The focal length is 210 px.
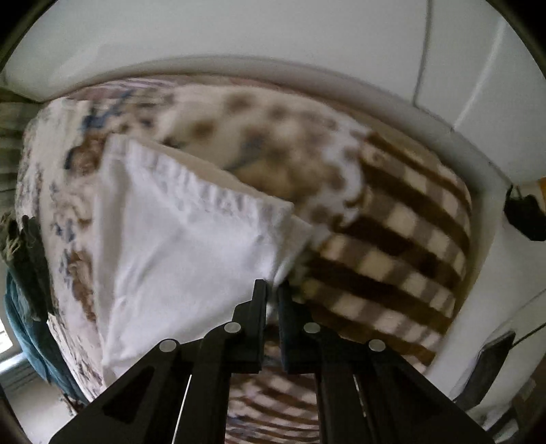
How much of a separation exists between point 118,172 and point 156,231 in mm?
73

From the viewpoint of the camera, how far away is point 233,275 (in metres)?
0.14

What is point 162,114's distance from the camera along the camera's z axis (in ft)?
0.56

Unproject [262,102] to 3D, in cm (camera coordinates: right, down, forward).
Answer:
(-0.7, -10.6, 15.4)

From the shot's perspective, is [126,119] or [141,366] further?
[126,119]

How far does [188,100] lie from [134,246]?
0.14 meters

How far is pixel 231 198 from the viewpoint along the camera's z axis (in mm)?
123

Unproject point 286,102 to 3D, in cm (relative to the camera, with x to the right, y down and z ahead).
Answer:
(1.2, -10.4, 15.2)

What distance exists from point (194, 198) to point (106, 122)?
21.0cm

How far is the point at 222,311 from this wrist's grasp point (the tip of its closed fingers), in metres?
0.04

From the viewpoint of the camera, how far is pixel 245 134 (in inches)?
6.03

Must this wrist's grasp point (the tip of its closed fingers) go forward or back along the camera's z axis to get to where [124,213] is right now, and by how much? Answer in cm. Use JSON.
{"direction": "forward", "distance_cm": 3.3}

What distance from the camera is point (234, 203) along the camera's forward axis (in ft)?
0.41

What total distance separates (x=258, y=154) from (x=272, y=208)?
53mm

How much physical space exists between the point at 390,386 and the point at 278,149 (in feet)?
0.50

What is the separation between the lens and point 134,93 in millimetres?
187

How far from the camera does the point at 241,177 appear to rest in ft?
0.49

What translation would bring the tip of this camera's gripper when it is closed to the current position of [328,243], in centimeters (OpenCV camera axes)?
(3.7, -2.8, 1.0)

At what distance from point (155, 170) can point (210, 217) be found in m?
0.06

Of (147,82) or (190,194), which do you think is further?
(147,82)

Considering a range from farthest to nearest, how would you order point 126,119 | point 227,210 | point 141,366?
point 126,119, point 227,210, point 141,366

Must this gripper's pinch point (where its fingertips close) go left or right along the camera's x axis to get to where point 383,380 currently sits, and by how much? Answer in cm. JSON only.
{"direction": "right", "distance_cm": 3.5}

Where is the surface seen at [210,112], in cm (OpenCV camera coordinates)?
(-5.3, -10.3, 15.9)

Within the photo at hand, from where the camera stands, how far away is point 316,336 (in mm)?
73

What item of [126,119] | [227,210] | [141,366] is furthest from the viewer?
[126,119]

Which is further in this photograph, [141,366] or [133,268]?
[133,268]

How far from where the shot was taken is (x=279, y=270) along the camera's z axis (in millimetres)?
125
